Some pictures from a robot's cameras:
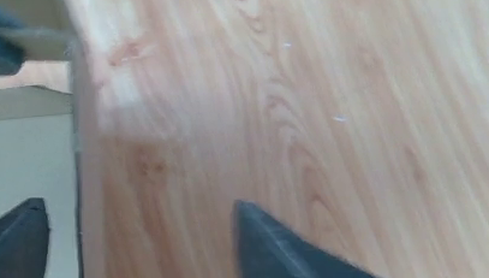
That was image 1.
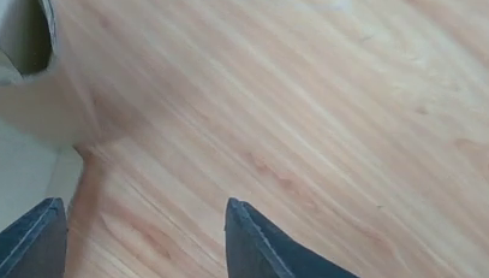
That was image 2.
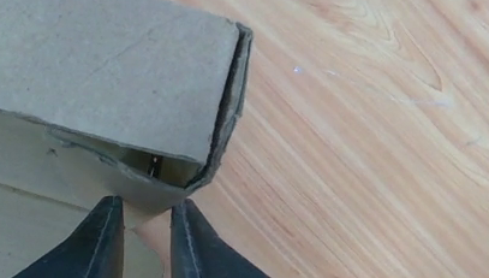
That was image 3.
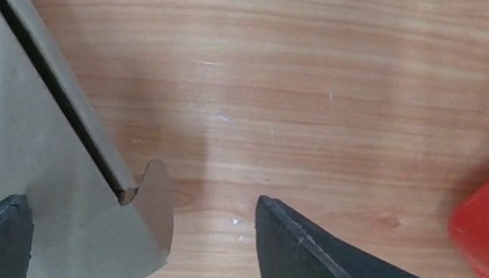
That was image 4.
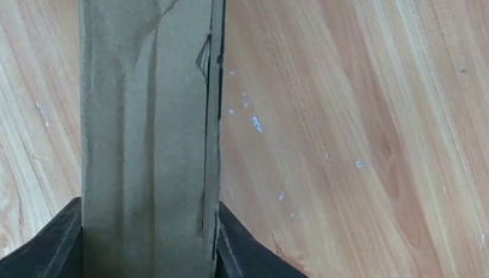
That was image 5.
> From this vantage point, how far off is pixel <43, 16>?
23 cm.
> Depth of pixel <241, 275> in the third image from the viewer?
9 cm.
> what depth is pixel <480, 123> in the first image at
37 cm.
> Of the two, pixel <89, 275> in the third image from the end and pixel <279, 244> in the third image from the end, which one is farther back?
Pixel <279, 244> in the third image from the end.
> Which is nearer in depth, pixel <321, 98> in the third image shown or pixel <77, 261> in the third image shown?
Pixel <77, 261> in the third image shown.
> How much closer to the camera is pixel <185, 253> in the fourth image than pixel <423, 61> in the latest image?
6 cm.
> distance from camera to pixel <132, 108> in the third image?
9 cm.
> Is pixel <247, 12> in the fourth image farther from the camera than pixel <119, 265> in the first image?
No.
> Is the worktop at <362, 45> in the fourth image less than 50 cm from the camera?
Yes.
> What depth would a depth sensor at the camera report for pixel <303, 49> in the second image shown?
33 cm.
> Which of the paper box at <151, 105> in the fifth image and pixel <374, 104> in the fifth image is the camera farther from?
Pixel <374, 104> in the fifth image.
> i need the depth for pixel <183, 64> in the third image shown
9 cm.
